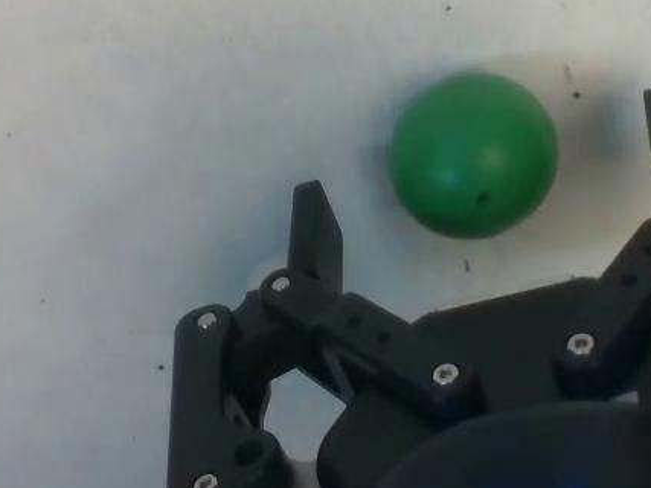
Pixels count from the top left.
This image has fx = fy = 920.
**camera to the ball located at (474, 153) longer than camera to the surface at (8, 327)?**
no

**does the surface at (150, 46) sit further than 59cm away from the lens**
no

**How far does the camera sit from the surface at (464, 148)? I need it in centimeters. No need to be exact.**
22

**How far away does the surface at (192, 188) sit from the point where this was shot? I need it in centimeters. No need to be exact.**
28

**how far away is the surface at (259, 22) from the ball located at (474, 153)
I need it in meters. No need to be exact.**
0.07

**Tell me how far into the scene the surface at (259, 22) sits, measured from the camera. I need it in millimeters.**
247

